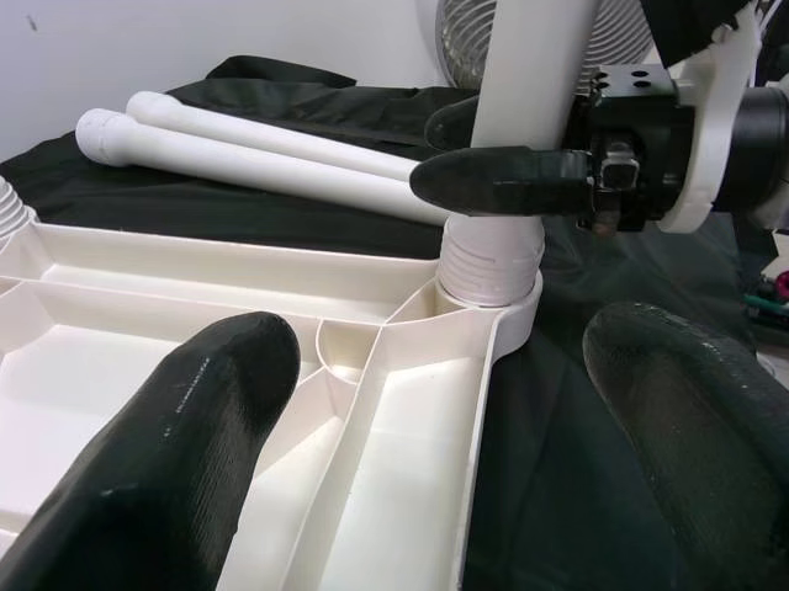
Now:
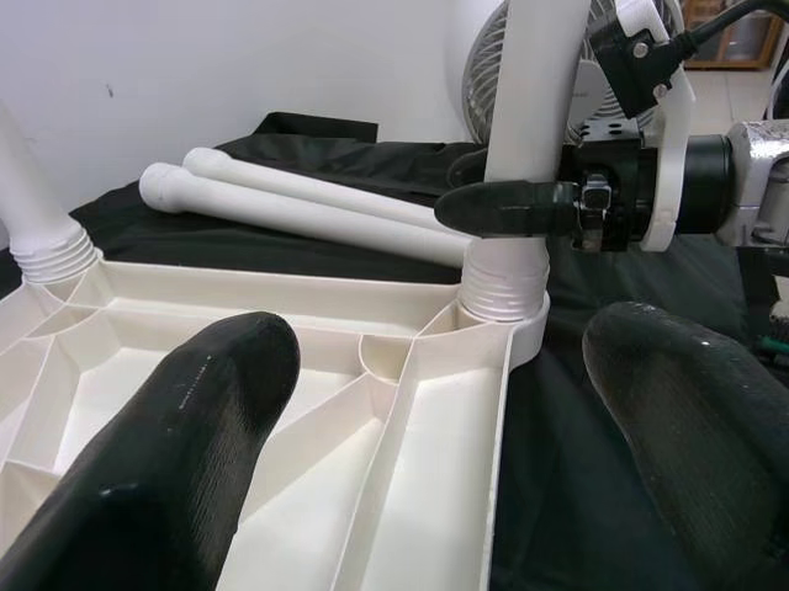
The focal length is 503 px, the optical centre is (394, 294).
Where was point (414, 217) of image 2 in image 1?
[386, 169]
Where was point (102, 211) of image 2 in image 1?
[34, 164]
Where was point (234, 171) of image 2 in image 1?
[186, 119]
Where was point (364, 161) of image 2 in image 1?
[331, 108]
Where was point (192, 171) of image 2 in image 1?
[138, 119]
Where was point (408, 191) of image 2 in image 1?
[379, 140]
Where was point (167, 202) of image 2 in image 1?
[109, 154]
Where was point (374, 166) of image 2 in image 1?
[341, 113]
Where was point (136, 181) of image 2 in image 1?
[72, 131]
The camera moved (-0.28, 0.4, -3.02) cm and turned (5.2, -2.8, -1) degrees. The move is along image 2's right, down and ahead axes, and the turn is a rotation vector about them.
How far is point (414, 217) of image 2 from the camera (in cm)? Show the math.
In image 1: (386, 169)
Lens distortion: small
Corrected for the turn = (386, 169) rotated by (-5.2, 2.8, 1) degrees = (412, 217)
Parallax in x = 412 − 414 = -2 px, too small to triangulate
Estimated depth ≈ 40.2 cm
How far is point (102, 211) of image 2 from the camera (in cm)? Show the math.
In image 1: (34, 164)
Lens distortion: small
Corrected for the turn = (34, 164) rotated by (-5.2, 2.8, 1) degrees = (78, 209)
Parallax in x = 78 − 102 = -24 px
Pixels from centre = 78 − 394 = -316 px
Depth = (focal length × move right − pixels from centre × move ahead) / parallax = (503 × (-0.28) − (-316) × (-3.02)) / (-24) = (-140.84 − 954.32) / (-24) = -1095.16 / (-24) = 45.6 cm
